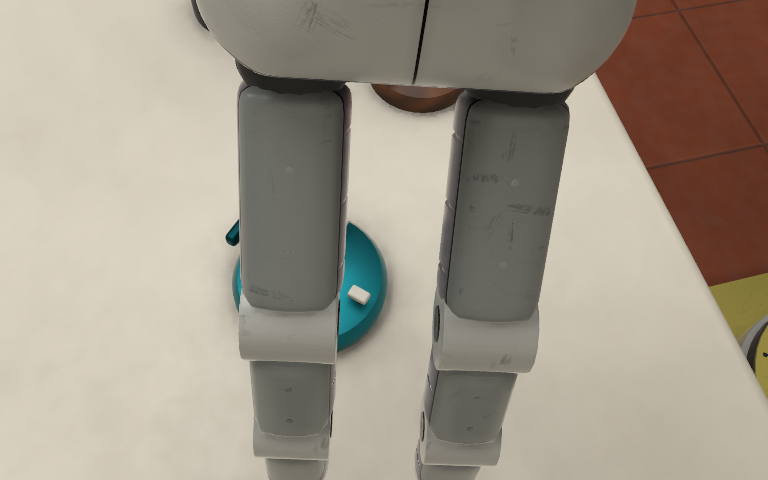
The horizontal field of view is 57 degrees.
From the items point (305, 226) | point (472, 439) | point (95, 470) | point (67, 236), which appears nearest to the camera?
point (305, 226)

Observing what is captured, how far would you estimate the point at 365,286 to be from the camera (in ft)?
1.828

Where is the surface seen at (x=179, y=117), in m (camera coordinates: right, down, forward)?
(-0.189, -0.113, 0.658)

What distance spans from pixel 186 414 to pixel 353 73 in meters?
0.426

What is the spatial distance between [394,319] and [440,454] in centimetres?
32.6

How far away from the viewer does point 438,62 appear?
15.4cm

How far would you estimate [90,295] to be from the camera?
0.568 metres

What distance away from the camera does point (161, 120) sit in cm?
65.5

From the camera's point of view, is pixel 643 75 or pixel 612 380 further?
pixel 643 75

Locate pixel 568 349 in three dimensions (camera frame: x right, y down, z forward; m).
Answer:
(0.146, 0.087, 0.564)

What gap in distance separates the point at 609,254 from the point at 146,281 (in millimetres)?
387

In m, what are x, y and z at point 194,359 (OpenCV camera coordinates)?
(-0.145, 0.092, 0.546)

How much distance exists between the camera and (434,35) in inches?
5.73

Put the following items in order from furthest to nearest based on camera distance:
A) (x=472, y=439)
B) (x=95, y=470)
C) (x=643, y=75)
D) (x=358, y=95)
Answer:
(x=643, y=75), (x=358, y=95), (x=95, y=470), (x=472, y=439)

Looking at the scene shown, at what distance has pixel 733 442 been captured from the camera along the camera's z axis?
53.4cm

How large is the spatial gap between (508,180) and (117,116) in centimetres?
55.5

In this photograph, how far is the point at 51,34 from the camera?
2.298ft

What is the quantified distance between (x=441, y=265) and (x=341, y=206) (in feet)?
0.121

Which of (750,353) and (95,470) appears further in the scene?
(750,353)

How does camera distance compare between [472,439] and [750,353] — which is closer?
[472,439]

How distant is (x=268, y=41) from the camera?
0.153 meters

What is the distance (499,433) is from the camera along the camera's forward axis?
0.244 metres

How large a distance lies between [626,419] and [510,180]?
1.356ft
